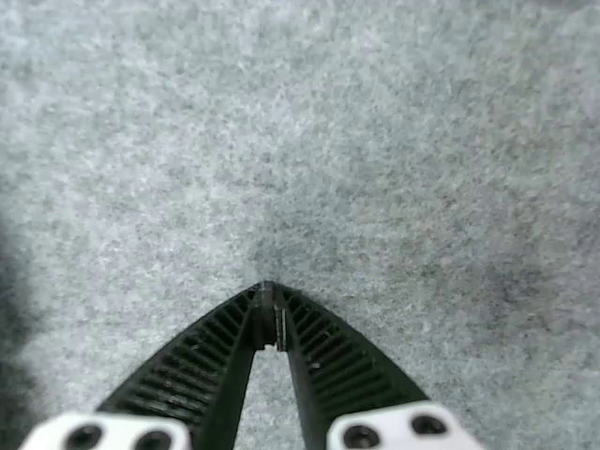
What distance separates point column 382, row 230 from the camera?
Around 11.5 centimetres
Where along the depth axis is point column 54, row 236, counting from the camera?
Around 11.7 centimetres
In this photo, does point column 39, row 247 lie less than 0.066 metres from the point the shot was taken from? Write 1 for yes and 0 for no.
0
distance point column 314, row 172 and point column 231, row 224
Around 2.7 centimetres
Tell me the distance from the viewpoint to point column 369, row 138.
Around 10.9 centimetres
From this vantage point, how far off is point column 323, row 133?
Around 10.9 centimetres
